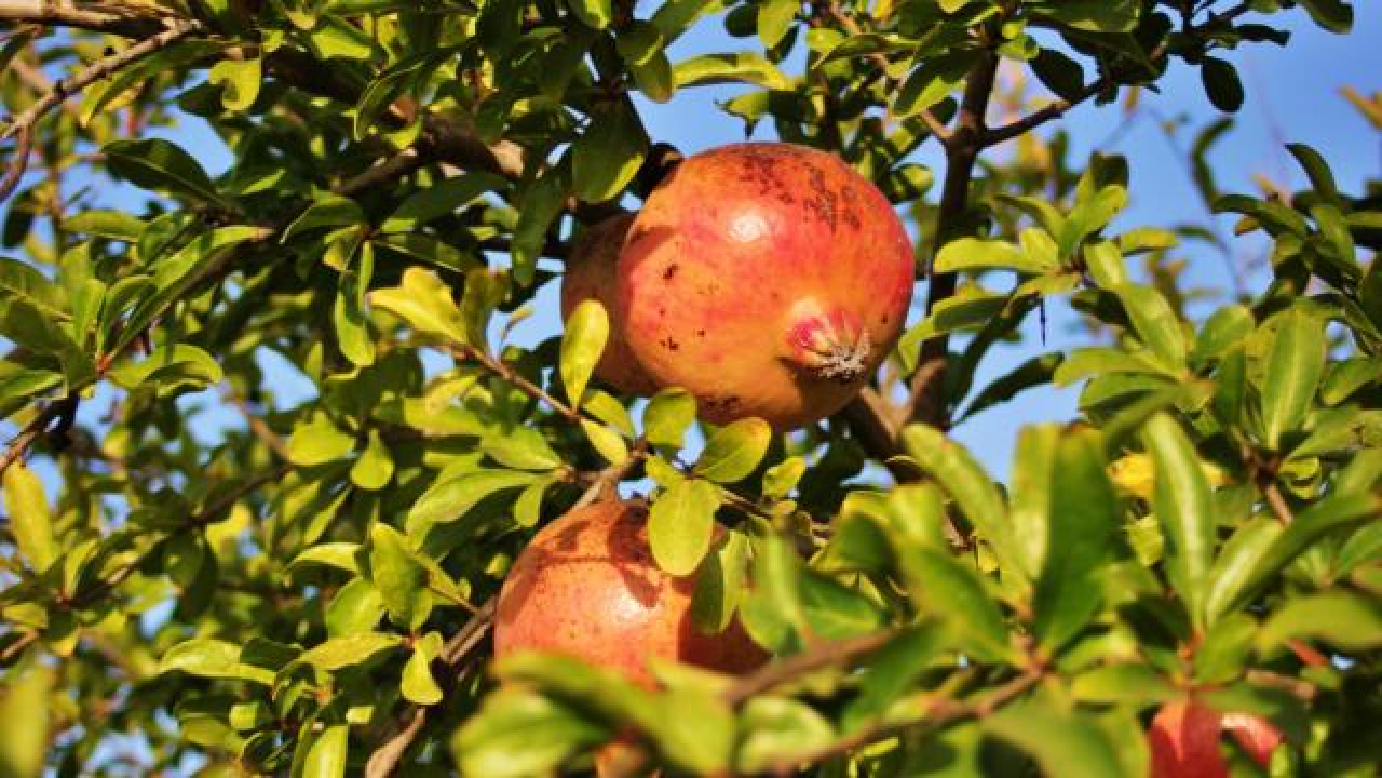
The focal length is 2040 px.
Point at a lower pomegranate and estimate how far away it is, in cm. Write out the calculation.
Pixel: (607, 599)
Edge pixels: (515, 565), (765, 658)
Size in pixels = sqrt((765 - 515)^2 + (658 - 565)^2) = 267 px
True size: about 7.7 cm
Depth = focal length * true size / size in pixels = 2040 * 7.7 / 267 = 58.8 cm
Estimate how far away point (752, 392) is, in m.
0.619
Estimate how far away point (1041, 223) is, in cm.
68.3
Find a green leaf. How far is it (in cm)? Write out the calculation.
Pixel: (1074, 539)
Edge pixels: (1057, 647), (1089, 433)
Size in pixels = sqrt((1089 - 1057)^2 + (647 - 433)^2) = 216 px
True size: about 4.8 cm
Depth = focal length * true size / size in pixels = 2040 * 4.8 / 216 = 45.3 cm
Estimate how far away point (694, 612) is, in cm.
57.4
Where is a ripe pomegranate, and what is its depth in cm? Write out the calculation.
Pixel: (765, 282)
Edge pixels: (618, 290), (912, 275)
Size in pixels = sqrt((912 - 618)^2 + (290 - 275)^2) = 294 px
True size: about 8.8 cm
Depth = focal length * true size / size in pixels = 2040 * 8.8 / 294 = 61.1 cm
